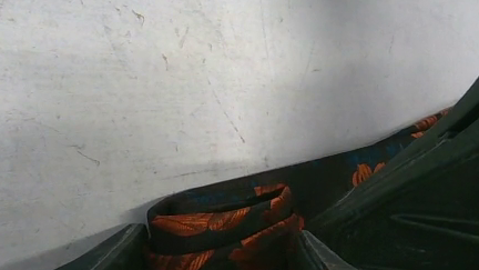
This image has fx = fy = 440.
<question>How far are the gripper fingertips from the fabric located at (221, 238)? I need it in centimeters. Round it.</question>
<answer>1</answer>
